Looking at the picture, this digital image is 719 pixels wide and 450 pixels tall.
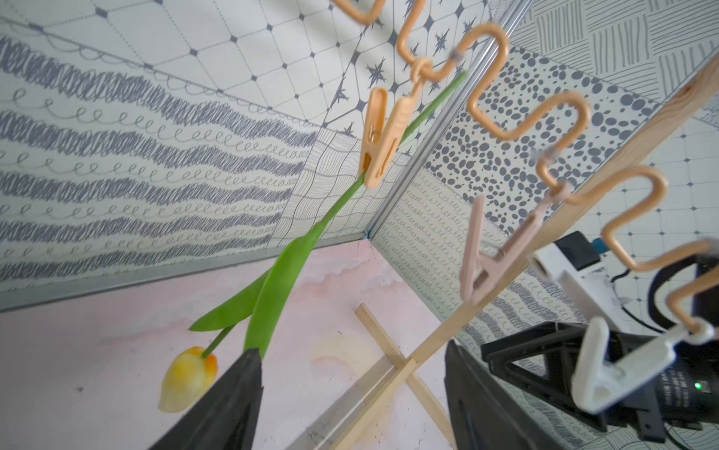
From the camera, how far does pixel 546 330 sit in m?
0.25

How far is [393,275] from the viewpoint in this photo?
713 millimetres

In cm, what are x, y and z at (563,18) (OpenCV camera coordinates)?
(45.4, -40.5, 54.4)

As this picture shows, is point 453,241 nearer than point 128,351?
No

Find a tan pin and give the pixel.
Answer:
[379,144]

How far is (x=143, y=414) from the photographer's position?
25.7 cm

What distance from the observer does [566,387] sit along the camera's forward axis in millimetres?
210

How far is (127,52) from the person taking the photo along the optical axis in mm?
228

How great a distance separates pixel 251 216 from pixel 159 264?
151 millimetres

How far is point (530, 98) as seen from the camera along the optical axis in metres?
0.59

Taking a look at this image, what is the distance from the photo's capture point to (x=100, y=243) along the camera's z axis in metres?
0.32

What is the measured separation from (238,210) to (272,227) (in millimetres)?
100

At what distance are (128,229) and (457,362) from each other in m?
0.41

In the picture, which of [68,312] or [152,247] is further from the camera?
[152,247]

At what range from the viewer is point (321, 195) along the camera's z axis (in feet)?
1.84

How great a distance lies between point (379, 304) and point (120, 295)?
17.88 inches

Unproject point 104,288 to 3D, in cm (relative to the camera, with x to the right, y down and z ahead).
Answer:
(-32.3, 8.5, 32.5)

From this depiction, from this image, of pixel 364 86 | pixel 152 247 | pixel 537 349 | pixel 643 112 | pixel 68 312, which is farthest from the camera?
pixel 643 112
